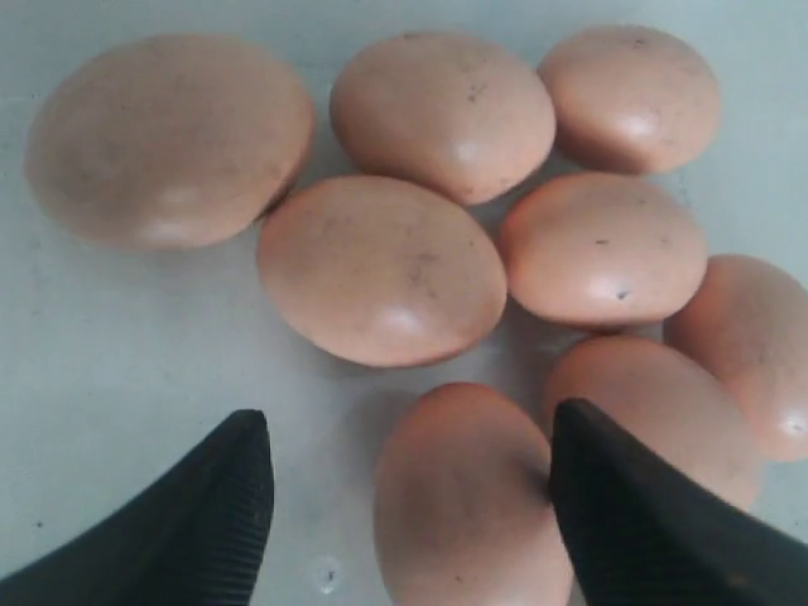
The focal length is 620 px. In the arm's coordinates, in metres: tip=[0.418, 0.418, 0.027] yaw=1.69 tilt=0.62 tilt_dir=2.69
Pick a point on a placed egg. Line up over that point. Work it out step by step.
Placed egg: pixel (164, 145)
Going straight down, the gripper lands at: (375, 443)
Gap right in the picture: about -0.048 m
Gap up in the picture: about 0.056 m
Picture right, in the arm's axes = (cos(yaw), sin(yaw)) = (cos(1.69), sin(1.69)) = (-0.119, 0.993)
Picture up, in the arm's axes = (-sin(yaw), cos(yaw)) = (-0.993, -0.119)
Move = gap right * picture right + gap up * picture up = -0.048 * (-0.119, 0.993) + 0.056 * (-0.993, -0.119) = (-0.050, -0.054) m
Target = tip + move = (0.418, 0.418) + (-0.050, -0.054) = (0.368, 0.364) m
Distance to move = sqrt((-0.050)^2 + (-0.054)^2) = 0.074 m
Already lined up (within 0.02 m)? 0.074 >= 0.02, so no
